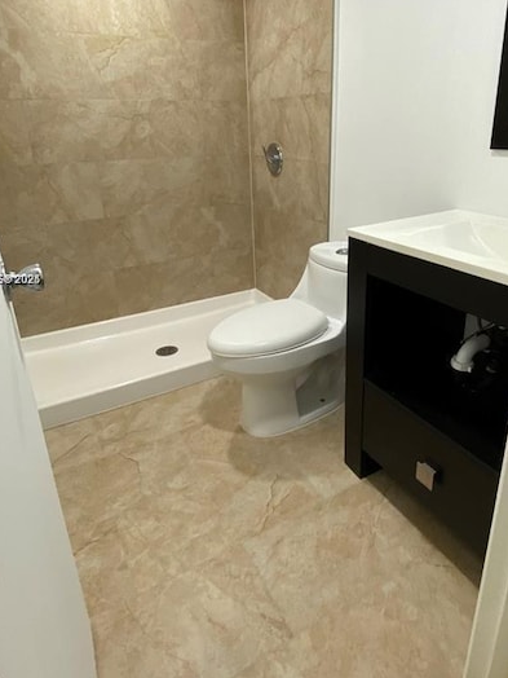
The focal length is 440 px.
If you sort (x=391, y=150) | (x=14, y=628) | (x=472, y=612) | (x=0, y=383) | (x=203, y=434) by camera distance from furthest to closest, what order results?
(x=203, y=434) → (x=391, y=150) → (x=472, y=612) → (x=0, y=383) → (x=14, y=628)

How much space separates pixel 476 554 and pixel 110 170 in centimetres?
227

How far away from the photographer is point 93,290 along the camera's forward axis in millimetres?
2503

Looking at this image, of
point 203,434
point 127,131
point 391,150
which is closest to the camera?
point 391,150

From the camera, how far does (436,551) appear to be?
4.42ft

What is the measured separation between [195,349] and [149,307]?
475 millimetres

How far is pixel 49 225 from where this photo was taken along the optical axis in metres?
2.27

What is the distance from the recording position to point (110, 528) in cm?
152

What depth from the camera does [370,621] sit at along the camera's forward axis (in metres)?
1.20

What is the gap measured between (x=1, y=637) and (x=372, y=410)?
113 cm

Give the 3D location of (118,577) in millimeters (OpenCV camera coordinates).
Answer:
(-373, 650, 1373)

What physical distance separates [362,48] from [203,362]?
1.57 m

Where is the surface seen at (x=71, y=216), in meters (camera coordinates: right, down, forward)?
(-0.94, -0.66, 2.29)

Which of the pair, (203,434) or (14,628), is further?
(203,434)

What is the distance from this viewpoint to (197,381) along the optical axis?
2243mm

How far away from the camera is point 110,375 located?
86.8 inches

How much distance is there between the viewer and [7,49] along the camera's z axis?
6.29ft

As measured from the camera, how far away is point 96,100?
2118 millimetres

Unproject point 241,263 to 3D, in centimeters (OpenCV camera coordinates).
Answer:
(-8, -51, 281)

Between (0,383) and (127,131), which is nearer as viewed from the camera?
(0,383)

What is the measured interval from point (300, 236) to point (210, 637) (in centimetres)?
172

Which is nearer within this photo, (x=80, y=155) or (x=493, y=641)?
(x=493, y=641)

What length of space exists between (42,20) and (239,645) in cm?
249
